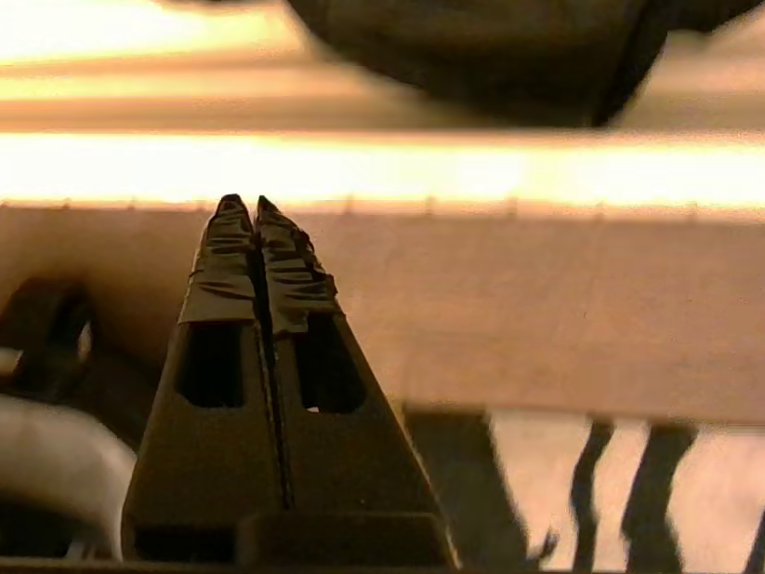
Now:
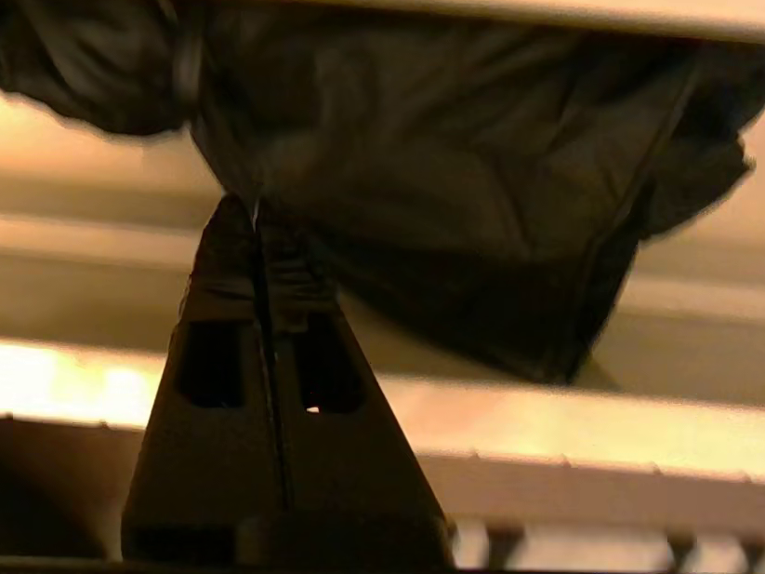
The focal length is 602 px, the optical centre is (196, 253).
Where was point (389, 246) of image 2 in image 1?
[431, 41]
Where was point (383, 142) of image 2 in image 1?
out of view
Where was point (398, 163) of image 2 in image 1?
out of view
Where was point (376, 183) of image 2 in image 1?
out of view
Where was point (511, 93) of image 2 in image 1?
out of view
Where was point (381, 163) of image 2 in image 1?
out of view
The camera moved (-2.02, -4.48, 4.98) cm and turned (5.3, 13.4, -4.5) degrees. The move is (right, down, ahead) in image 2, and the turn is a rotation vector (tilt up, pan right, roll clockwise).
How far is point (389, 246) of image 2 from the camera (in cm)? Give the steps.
In image 1: (431, 41)
Lens distortion: small
Without the rotation = (431, 41) rotated by (-5.3, -13.4, 4.5) degrees = (288, 125)
Disparity in y = 125 − 246 = -121 px
Pixels from centre = 125 − 253 = -128 px
Depth = (focal length × move down − pixels from centre × move ahead) / disparity = (602 × (-4.48) − (-128) × 4.98) / (-121) = (-2696.96 − (-637.44)) / (-121) = -2059.52 / (-121) = 17.0 cm
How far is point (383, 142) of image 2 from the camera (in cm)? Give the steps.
In image 1: out of view, so can't triangulate
Depth by eye ≈ 16.5 cm
